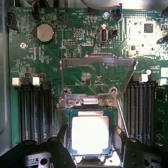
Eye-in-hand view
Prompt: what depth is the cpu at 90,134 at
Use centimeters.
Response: 16cm

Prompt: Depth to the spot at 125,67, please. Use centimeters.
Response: 17cm

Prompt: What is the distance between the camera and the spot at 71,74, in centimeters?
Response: 16cm

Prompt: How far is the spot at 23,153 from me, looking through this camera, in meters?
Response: 0.08m

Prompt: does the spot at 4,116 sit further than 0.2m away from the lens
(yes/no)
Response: no

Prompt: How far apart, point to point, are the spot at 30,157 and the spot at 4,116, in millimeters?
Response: 80mm

